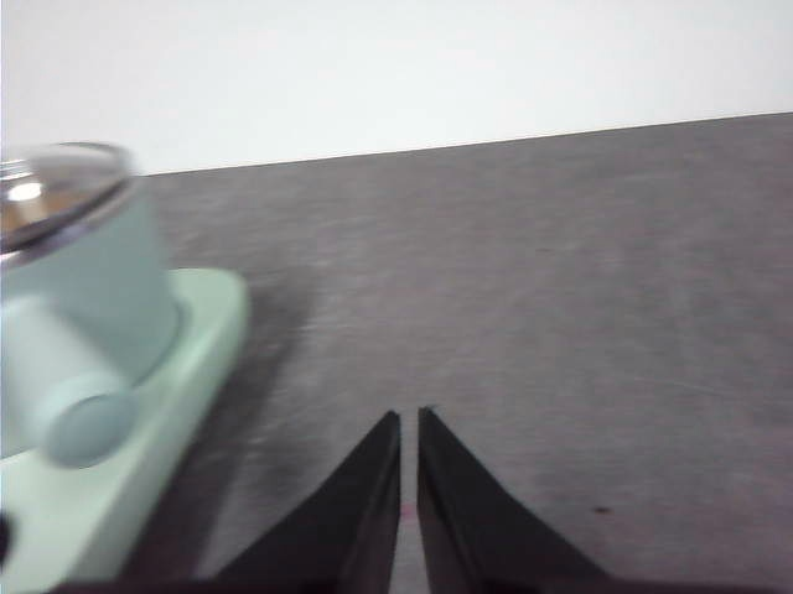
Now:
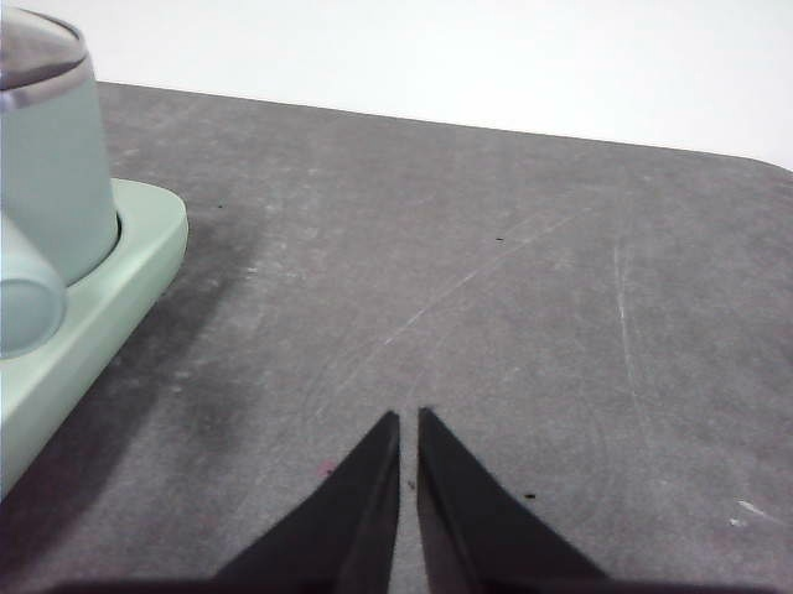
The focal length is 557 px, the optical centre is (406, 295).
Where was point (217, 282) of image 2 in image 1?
[278, 346]
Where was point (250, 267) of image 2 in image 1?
[308, 325]
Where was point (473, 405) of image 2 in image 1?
[533, 426]
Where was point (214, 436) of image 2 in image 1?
[292, 493]
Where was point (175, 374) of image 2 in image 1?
[250, 441]
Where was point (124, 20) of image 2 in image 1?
[168, 117]
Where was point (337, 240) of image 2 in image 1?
[384, 283]
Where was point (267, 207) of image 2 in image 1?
[317, 263]
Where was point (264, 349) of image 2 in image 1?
[328, 402]
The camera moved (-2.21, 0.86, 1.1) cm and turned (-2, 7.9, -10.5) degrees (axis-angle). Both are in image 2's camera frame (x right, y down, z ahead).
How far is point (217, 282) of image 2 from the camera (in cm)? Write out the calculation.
Match in image 1: (278, 346)
Lens distortion: small
With the camera's turn undone = (278, 346) rotated by (2, -7.9, 10.5) degrees = (189, 296)
Parallax in x = 189 − 217 = -28 px
Pixels from centre = 189 − 406 = -217 px
Depth = (focal length × move right − pixels from centre × move ahead) ÷ parallax = (557 × (-2.21) − (-217) × 1.1) ÷ (-28) = (-1230.97 − (-238.7)) ÷ (-28) = -992.27 ÷ (-28) = 35.4 cm
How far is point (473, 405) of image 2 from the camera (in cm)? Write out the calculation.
Match in image 1: (533, 426)
Lens distortion: small
With the camera's turn undone = (533, 426) rotated by (2, -7.9, 10.5) degrees = (431, 417)
Parallax in x = 431 − 473 = -42 px
Pixels from centre = 431 − 406 = 25 px
Depth = (focal length × move right − pixels from centre × move ahead) ÷ parallax = (557 × (-2.21) − 25 × 1.1) ÷ (-42) = (-1230.97 − 27.5) ÷ (-42) = -1258.47 ÷ (-42) = 30.0 cm
